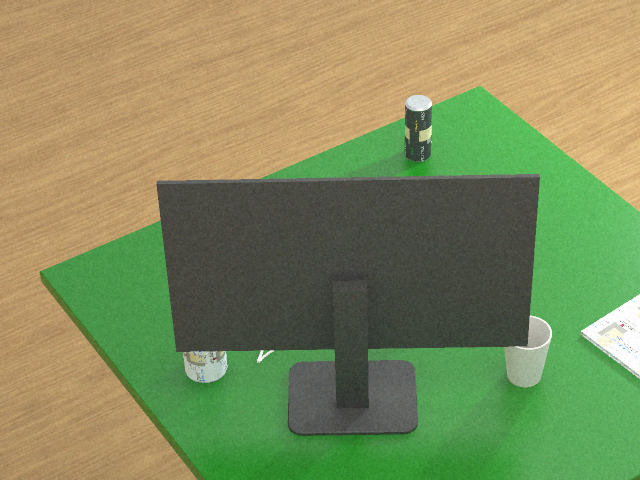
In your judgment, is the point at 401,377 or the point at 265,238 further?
the point at 401,377

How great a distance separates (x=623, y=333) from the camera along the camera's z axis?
9.784 ft

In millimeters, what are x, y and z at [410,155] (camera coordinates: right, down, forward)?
(181, -169, 3372)

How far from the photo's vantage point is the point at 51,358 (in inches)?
159.72

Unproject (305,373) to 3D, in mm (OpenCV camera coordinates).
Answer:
(-25, 232, 2929)

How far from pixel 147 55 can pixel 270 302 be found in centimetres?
240.2

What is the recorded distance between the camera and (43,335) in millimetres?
4118

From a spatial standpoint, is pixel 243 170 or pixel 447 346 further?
pixel 243 170

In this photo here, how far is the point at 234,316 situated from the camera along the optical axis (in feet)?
9.06

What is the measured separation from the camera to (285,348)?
280.9cm

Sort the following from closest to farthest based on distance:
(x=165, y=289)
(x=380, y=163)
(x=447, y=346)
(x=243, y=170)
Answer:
(x=447, y=346), (x=165, y=289), (x=380, y=163), (x=243, y=170)

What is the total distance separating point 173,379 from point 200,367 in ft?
0.22

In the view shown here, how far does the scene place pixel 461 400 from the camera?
9.461ft

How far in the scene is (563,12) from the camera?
201.66 inches

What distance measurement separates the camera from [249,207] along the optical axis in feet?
8.56

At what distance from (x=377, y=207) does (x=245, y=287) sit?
269 millimetres

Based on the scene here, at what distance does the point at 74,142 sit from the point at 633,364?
7.265 feet

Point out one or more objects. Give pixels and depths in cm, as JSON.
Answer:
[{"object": "can", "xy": [418, 128], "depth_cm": 332.1}]
